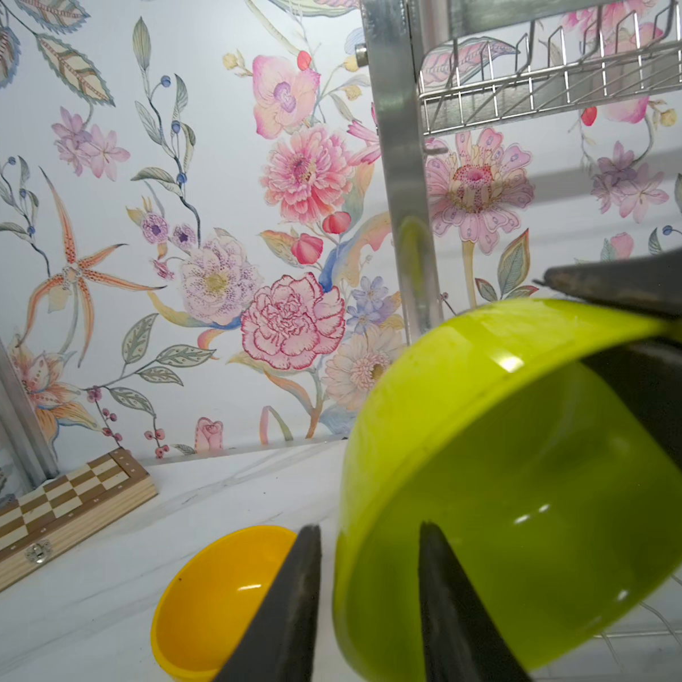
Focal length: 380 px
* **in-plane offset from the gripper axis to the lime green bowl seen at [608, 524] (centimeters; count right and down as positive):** (8.4, 2.7)
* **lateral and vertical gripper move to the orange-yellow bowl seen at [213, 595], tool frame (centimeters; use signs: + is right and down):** (-12.3, 22.7)
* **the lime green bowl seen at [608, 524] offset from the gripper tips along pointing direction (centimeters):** 2.8
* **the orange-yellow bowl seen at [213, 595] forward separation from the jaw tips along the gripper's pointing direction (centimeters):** 12.7
